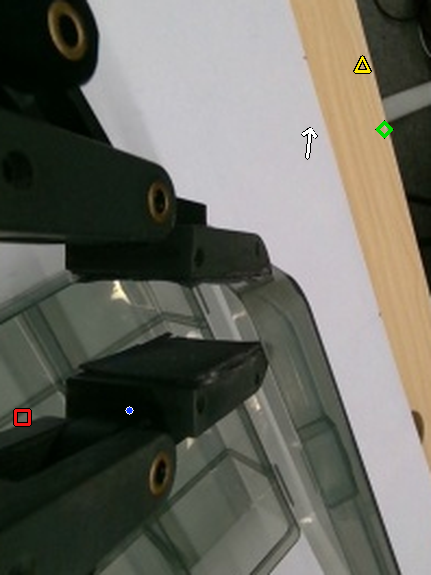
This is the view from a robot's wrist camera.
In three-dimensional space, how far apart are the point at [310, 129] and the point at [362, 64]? About 10.9 centimetres
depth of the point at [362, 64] About 37.5 centimetres
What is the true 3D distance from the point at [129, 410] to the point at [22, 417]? About 15.8 centimetres
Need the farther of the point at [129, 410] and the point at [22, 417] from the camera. The point at [22, 417]
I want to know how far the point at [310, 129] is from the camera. About 31.7 centimetres
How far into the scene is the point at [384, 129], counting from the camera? About 39.6 centimetres
